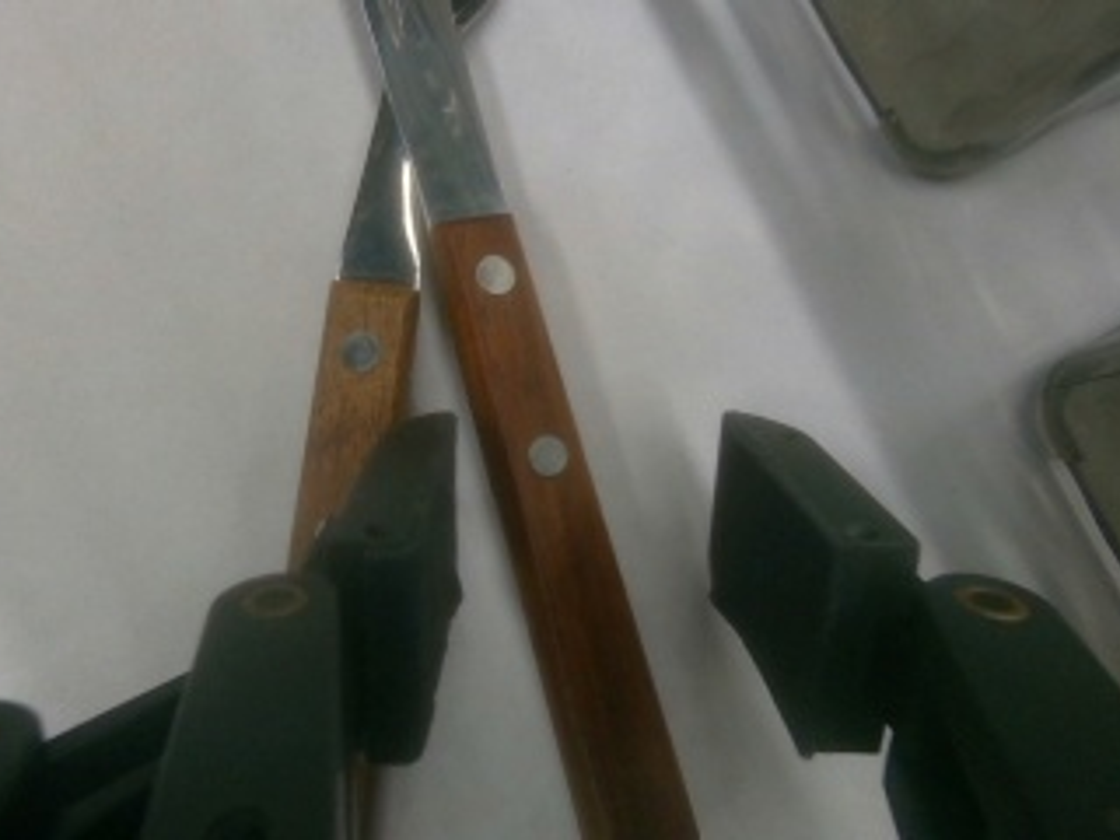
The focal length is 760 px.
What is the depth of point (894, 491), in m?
0.12
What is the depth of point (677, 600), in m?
0.12
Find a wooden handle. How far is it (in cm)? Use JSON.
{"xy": [624, 771], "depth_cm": 10.6}
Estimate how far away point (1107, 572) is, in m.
0.12
